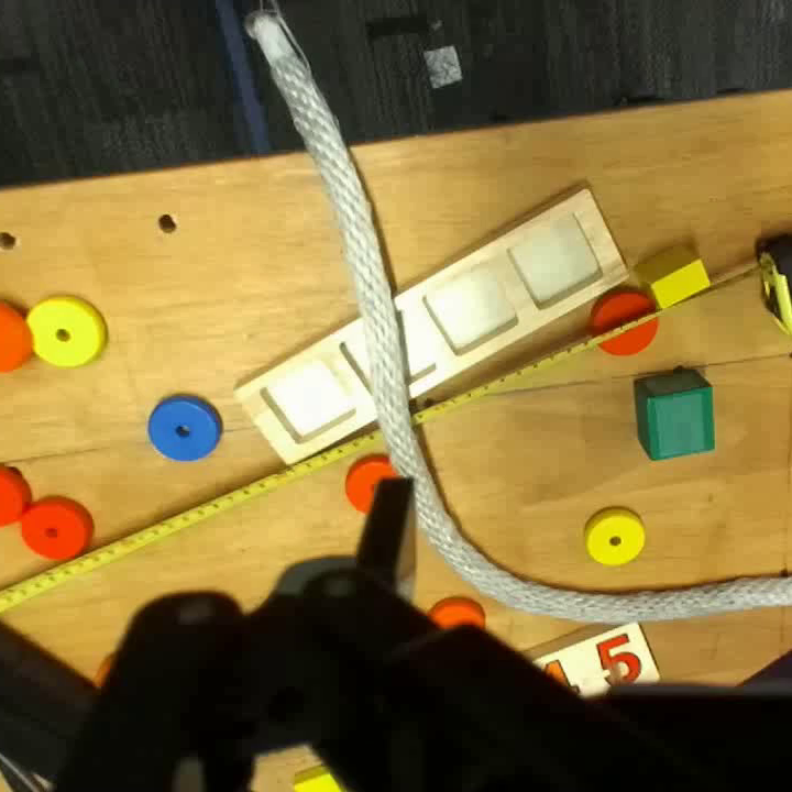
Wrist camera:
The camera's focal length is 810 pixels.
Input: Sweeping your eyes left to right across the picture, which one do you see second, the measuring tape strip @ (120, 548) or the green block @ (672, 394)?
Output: the green block
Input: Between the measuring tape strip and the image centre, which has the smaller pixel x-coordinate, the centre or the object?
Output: the object
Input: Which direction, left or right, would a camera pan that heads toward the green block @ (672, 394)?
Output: right
